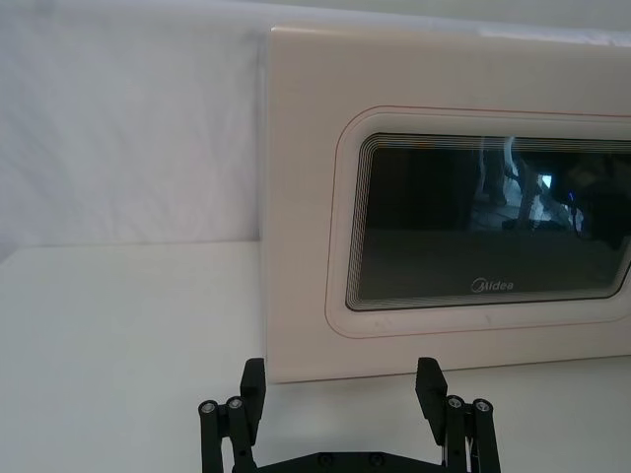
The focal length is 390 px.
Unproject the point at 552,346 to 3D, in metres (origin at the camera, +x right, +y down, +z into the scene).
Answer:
(0.199, 0.094, 0.331)

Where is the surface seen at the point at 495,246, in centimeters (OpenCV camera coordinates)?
(12.6, 0.7, 27.9)

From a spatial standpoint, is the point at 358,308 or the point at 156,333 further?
the point at 156,333

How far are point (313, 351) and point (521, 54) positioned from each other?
0.766 feet

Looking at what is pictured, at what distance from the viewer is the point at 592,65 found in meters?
0.23

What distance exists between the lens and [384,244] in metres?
0.26

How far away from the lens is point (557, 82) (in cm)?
22.5

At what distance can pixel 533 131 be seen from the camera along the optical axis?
0.24m

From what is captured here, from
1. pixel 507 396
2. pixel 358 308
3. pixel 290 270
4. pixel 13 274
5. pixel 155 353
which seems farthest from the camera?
pixel 13 274

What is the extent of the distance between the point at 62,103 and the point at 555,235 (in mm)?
508

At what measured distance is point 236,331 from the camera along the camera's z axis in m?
0.39

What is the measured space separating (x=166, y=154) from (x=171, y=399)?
29.8cm

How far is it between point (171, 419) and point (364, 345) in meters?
0.16

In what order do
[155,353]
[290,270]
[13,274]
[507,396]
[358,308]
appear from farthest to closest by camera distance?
[13,274] > [155,353] > [507,396] > [358,308] > [290,270]

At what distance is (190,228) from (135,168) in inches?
4.09

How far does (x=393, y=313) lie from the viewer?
0.944 feet

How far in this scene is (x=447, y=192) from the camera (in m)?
0.25

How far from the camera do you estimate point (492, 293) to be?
298mm

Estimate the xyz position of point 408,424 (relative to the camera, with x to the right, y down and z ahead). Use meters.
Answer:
(0.068, 0.142, 0.294)

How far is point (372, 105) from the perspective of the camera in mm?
215

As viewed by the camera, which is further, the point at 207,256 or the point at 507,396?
the point at 207,256

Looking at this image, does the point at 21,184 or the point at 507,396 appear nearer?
the point at 507,396

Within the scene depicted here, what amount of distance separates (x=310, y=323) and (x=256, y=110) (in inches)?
12.04
